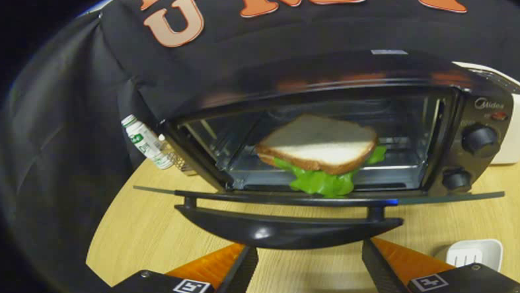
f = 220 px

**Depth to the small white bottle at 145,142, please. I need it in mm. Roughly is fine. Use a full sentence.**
From the viewpoint of this photo, the small white bottle at 145,142 is 537 mm away.

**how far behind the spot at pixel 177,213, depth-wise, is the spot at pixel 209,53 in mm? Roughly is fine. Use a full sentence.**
The distance from the camera to the spot at pixel 209,53 minus the distance to the spot at pixel 177,213 comes out to 343 mm.

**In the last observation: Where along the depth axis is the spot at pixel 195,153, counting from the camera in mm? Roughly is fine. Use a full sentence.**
The z-distance from the camera to the spot at pixel 195,153 is 277 mm.

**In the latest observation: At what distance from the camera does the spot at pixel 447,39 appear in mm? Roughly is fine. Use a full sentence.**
From where the picture was taken, the spot at pixel 447,39 is about 374 mm away.

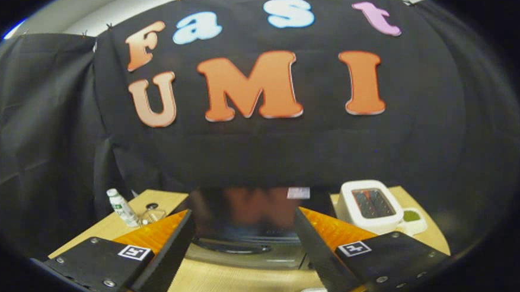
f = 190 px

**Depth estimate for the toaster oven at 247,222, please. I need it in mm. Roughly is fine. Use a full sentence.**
The toaster oven at 247,222 appears at a camera distance of 358 mm.

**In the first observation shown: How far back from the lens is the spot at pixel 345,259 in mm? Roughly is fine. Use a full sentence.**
Looking through the camera, the spot at pixel 345,259 is about 196 mm away.

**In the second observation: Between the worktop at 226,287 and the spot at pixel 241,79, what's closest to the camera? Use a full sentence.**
Between the worktop at 226,287 and the spot at pixel 241,79, the one more in the foreground is the worktop at 226,287.

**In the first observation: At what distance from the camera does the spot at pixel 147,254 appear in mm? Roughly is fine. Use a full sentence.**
The spot at pixel 147,254 is at a depth of 333 mm.

